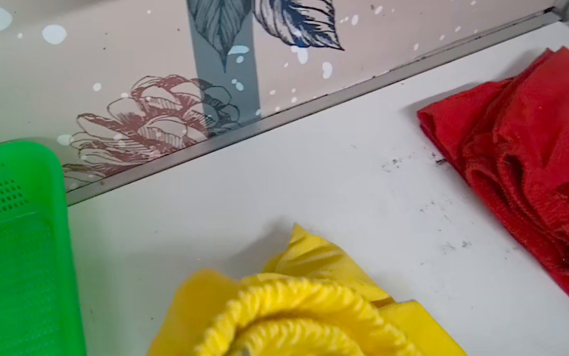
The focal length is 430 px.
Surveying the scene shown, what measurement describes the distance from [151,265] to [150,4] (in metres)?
0.283

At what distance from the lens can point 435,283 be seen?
512 millimetres

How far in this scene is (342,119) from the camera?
0.642m

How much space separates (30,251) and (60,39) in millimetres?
245

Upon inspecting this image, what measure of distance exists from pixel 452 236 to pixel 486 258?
3.9 cm

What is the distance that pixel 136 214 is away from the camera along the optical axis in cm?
53.3

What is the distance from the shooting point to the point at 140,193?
1.804ft

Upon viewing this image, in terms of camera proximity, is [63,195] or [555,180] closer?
[63,195]

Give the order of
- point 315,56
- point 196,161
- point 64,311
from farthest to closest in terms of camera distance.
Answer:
point 315,56 → point 196,161 → point 64,311

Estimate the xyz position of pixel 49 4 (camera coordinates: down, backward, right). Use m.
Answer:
(-0.167, -0.398, -0.242)

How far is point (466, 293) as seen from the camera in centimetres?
50.9

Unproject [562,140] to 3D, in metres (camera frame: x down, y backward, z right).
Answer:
(-0.045, -0.595, 0.329)

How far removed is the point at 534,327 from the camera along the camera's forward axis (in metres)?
0.495

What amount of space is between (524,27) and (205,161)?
58.7 cm

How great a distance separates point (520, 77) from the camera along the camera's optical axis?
0.652m

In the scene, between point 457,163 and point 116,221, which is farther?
point 457,163

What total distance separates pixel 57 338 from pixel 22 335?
41 mm

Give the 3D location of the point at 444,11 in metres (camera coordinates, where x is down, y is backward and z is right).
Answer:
(-0.241, -0.708, 0.236)

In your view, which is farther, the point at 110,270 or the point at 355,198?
the point at 355,198

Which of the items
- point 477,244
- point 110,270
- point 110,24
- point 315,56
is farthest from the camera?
point 315,56

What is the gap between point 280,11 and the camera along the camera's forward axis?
55.9 centimetres

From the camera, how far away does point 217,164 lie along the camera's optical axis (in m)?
0.584

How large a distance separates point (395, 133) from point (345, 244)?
185 mm
